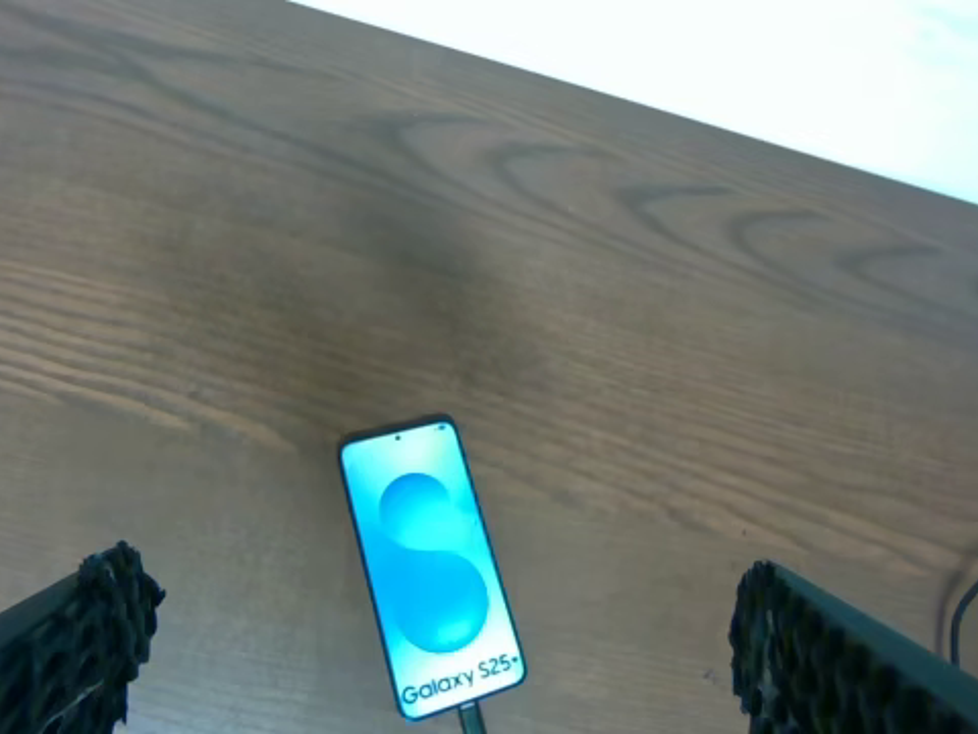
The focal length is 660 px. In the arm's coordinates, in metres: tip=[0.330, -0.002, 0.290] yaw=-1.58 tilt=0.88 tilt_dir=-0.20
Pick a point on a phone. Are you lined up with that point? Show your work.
Phone: pixel (445, 620)
Going straight down, the gripper lands at: (319, 634)
Gap right in the image ≈ 0.069 m
Gap up in the image ≈ 0.009 m
Image right, in the arm's axes = (cos(yaw), sin(yaw)) = (cos(-1.58), sin(-1.58)) = (-0.009, -1.000)
Image up, in the arm's axes = (-sin(yaw), cos(yaw)) = (1.000, -0.009)
Move = gap right * image right + gap up * image up = 0.069 * (-0.009, -1.000) + 0.009 * (1.000, -0.009) = (0.008, -0.069) m
New position = tip + move = (0.330, -0.002) + (0.008, -0.069) = (0.338, -0.071) m
Distance to move = sqrt(0.008^2 + (-0.069)^2) = 0.069 m
Lined up (within 0.02 m)? 0.069 >= 0.02, so no
